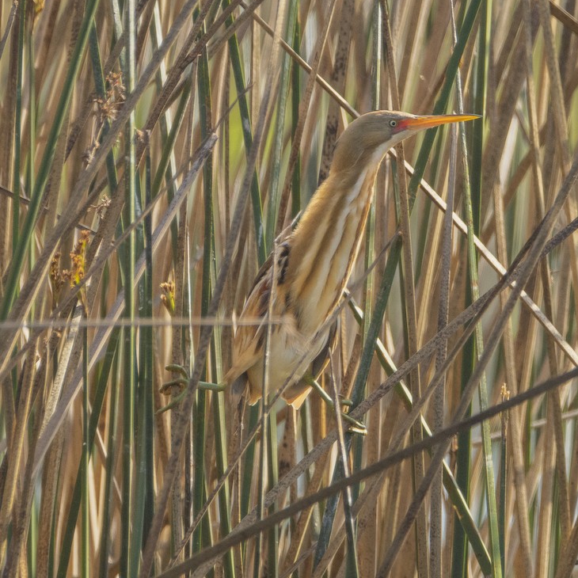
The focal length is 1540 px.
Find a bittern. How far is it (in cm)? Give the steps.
Position in the image: (317, 264)
Endpoints: (249, 401), (391, 112)
Size in the image = sqrt((391 - 249)^2 + (401 - 112)^2) = 322 px
Physical size: about 19.0 cm
Depth = focal length * physical size / size in the image = 1540 * 19.0 / 322 = 90.9 cm
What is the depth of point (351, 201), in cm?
91.0
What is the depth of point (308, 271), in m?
0.911
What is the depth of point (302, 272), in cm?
91.1
